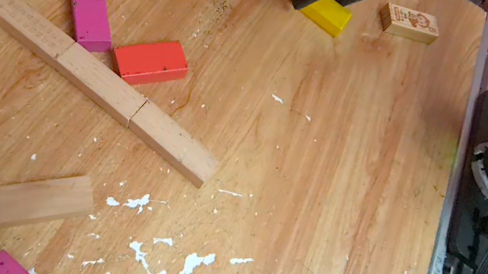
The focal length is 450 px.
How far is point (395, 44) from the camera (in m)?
0.500
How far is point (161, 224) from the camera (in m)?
0.340
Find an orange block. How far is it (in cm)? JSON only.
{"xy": [148, 61], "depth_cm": 38.3}
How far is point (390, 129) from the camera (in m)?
0.444
